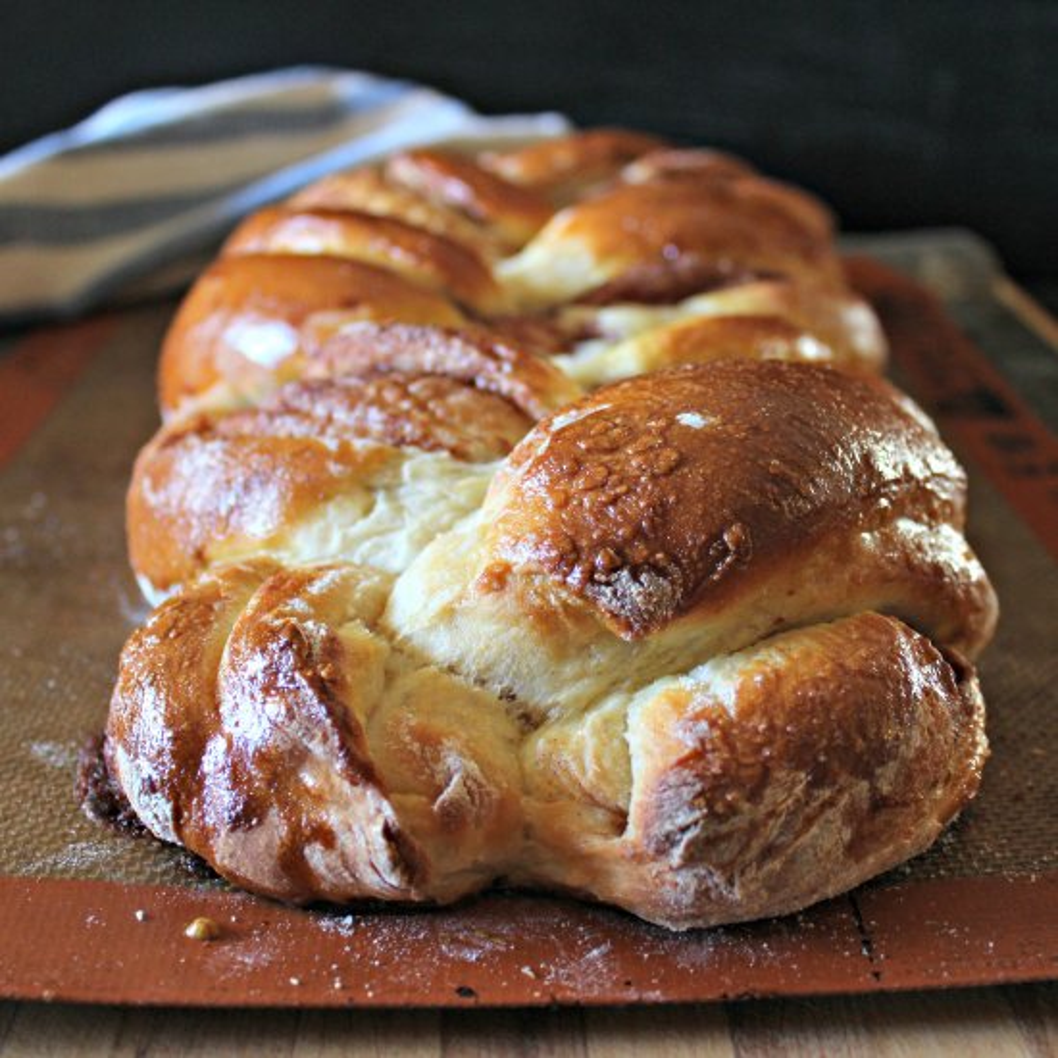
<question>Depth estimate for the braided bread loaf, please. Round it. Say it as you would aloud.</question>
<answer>Thirty-nine centimetres</answer>
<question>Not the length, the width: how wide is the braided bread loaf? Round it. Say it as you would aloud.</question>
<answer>Fifteen centimetres</answer>
